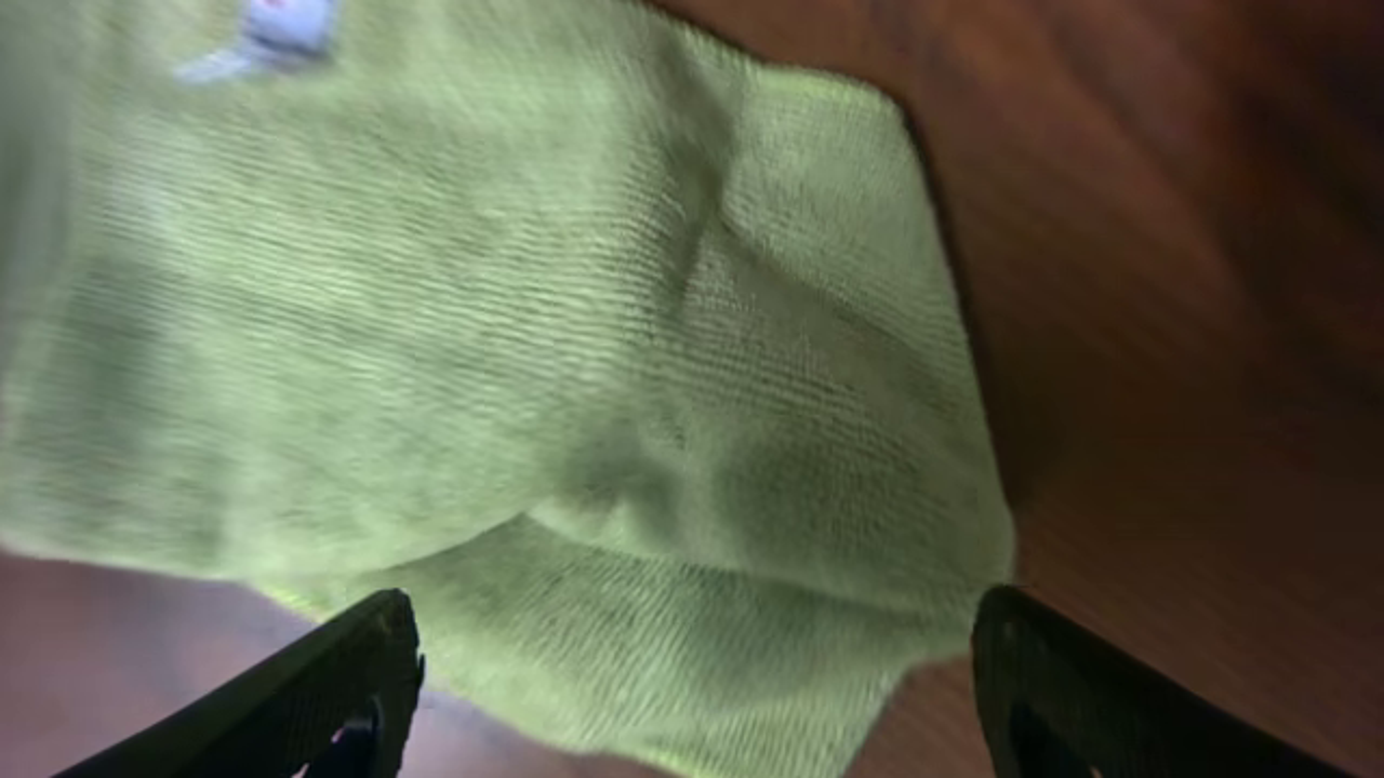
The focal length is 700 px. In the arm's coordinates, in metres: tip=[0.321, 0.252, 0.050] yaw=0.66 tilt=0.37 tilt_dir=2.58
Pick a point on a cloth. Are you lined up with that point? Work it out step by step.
Cloth: pixel (487, 336)
Where the gripper would land: (717, 540)
Error right in the picture ≈ -0.046 m
Error up in the picture ≈ 0.041 m
Picture right, in the arm's axes = (cos(yaw), sin(yaw)) = (cos(0.66), sin(0.66)) = (0.790, 0.613)
Picture up, in the arm's axes = (-sin(yaw), cos(yaw)) = (-0.613, 0.790)
Move = error right × picture right + error up × picture up = -0.046 × (0.790, 0.613) + 0.041 × (-0.613, 0.790) = (-0.061, 0.004) m
Target = tip + move = (0.321, 0.252) + (-0.061, 0.004) = (0.260, 0.256) m
Distance to move = √((-0.061)² + 0.004²) = 0.061 m
Lined up (within 0.02 m)? 0.061 ≥ 0.02, so no
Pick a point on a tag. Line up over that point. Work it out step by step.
Tag: pixel (267, 42)
Where the gripper would land: (717, 540)
Error right in the picture ≈ -0.101 m
Error up in the picture ≈ 0.105 m
Picture right, in the arm's axes = (cos(yaw), sin(yaw)) = (cos(0.66), sin(0.66)) = (0.790, 0.613)
Picture up, in the arm's axes = (-sin(yaw), cos(yaw)) = (-0.613, 0.790)
Move = error right × picture right + error up × picture up = -0.101 × (0.790, 0.613) + 0.105 × (-0.613, 0.790) = (-0.144, 0.021) m
Target = tip + move = (0.321, 0.252) + (-0.144, 0.021) = (0.177, 0.273) m
Distance to move = √((-0.144)² + 0.021²) = 0.146 m
Lined up before moving (within 0.02 m)? 0.146 ≥ 0.02, so no
